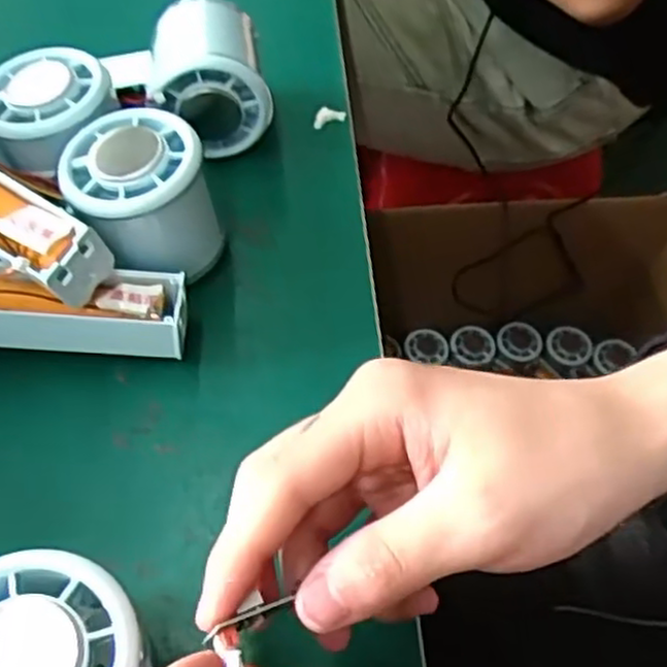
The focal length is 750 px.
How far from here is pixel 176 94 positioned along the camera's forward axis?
1.156 feet

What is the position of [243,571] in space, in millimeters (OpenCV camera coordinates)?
(-24, 63, 200)

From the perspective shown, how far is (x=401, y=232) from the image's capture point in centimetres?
81.0

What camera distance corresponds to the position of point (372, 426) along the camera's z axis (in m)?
0.211

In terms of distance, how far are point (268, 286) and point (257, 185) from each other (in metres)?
0.060

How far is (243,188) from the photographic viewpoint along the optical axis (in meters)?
0.374

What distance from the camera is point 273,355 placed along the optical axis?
32.7 centimetres

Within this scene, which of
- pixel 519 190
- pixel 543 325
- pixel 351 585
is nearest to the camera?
pixel 351 585

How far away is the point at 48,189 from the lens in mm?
330

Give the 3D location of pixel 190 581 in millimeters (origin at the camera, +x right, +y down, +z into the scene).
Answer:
(-51, 88, 265)

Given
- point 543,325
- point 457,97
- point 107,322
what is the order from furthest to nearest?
1. point 543,325
2. point 457,97
3. point 107,322

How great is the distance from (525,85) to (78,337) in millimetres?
530

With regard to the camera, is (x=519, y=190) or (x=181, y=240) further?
(x=519, y=190)

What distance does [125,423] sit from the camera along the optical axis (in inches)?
11.80

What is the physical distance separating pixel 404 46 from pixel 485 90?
0.084 meters

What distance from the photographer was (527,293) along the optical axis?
85.8 cm

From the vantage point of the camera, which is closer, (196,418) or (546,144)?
(196,418)

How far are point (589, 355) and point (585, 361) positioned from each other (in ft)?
0.034

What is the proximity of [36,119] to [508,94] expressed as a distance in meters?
0.495

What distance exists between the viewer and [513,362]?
0.953m

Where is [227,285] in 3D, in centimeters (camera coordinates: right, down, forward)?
(-4.8, -2.2, 34.2)

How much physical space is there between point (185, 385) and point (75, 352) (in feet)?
0.154

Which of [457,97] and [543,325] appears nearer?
[457,97]
